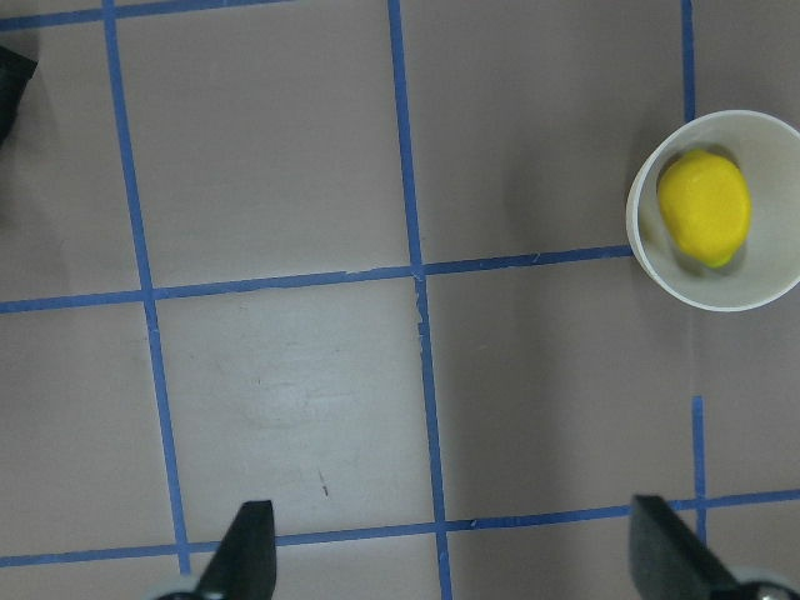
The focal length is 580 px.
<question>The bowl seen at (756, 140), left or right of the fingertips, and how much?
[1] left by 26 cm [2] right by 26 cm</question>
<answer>[2]</answer>
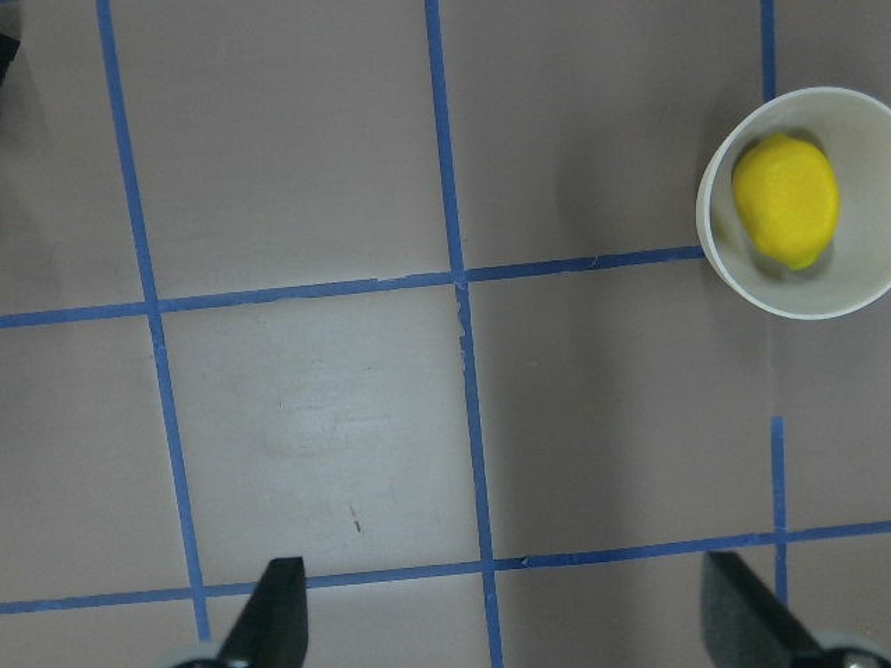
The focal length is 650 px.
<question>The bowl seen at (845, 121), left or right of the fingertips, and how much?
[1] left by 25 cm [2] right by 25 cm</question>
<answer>[2]</answer>
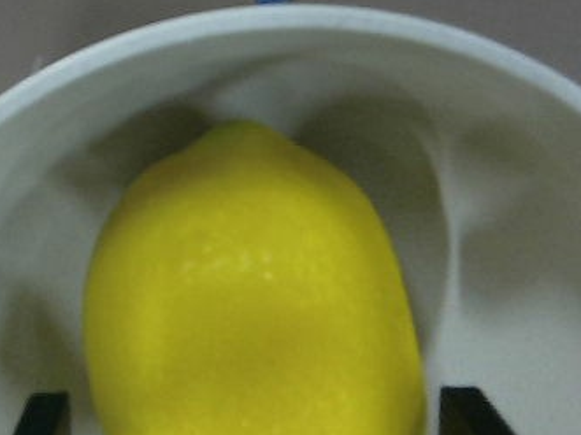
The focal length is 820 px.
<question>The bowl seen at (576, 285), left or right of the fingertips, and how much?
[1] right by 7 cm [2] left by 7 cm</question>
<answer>[1]</answer>
